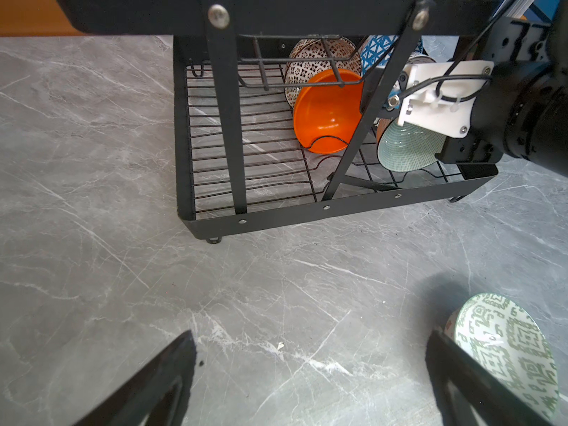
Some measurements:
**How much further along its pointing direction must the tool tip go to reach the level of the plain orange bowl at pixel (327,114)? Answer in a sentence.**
Projected onto the approach axis, the distance from the fingertips to the plain orange bowl at pixel (327,114) comes to 308 mm.

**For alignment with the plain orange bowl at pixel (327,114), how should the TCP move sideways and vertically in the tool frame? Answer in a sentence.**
For a straight-on approach to the plain orange bowl at pixel (327,114), shift the end effector 26 mm to the right and 46 mm up.

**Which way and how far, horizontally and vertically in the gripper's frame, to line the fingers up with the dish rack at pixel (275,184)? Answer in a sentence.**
The alignment correction needed for the dish rack at pixel (275,184) in the gripper's frame is 49 mm to the left and 36 mm down.

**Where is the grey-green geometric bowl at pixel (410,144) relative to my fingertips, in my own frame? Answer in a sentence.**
To bring the fingertips to the grey-green geometric bowl at pixel (410,144), the gripper must move 121 mm to the right, 24 mm up and 225 mm forward.

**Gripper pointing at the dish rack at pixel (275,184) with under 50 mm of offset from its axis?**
no

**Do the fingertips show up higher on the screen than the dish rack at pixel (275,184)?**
No.

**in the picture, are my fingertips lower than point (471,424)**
No.

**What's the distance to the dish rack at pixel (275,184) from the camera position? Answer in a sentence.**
The camera's distance to the dish rack at pixel (275,184) comes out to 342 mm.

